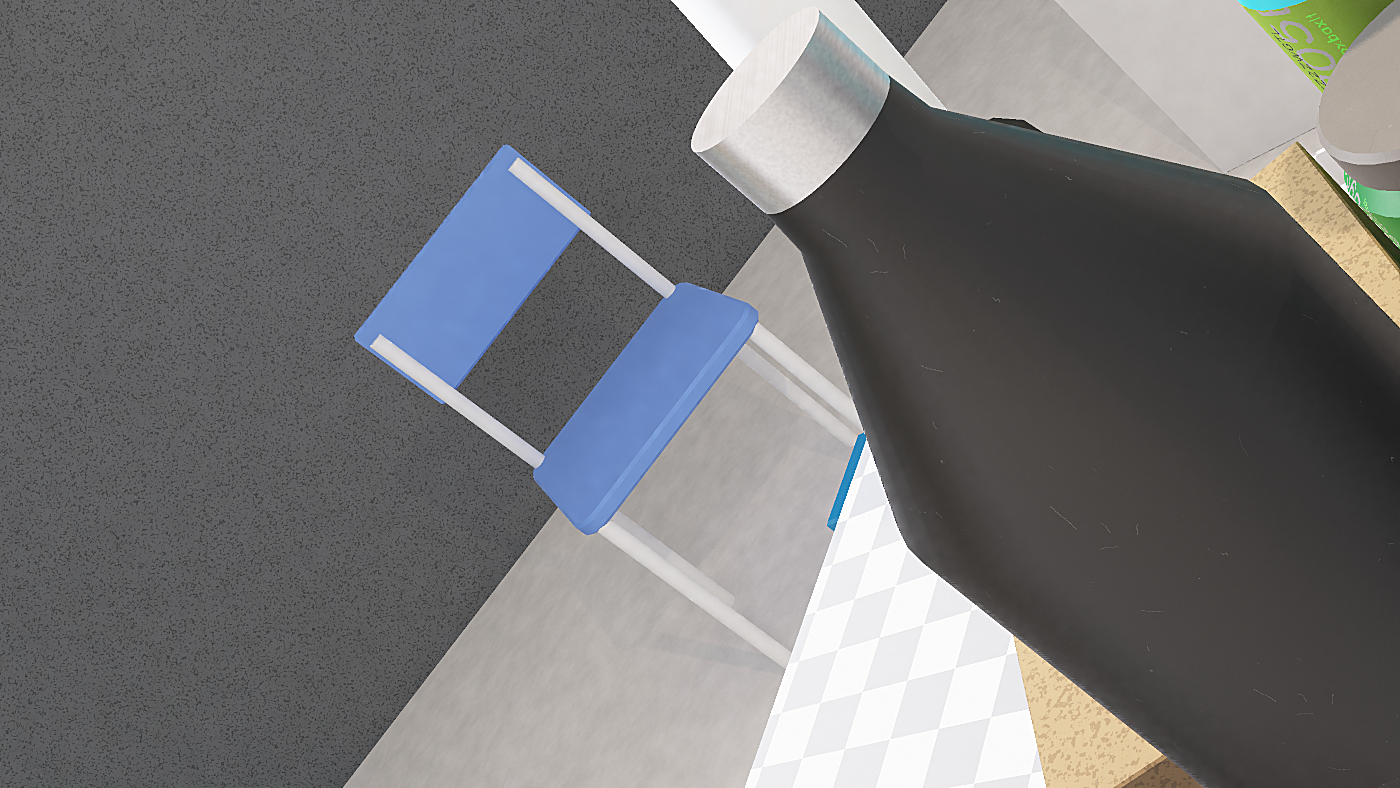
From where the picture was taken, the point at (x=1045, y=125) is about 3.06 meters away.
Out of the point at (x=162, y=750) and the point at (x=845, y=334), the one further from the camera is the point at (x=162, y=750).
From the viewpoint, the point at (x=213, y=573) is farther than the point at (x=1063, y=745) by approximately 3.28 meters.
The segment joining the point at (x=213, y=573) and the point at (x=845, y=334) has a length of 3.69 meters.
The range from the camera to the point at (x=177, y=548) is 3.68 meters.
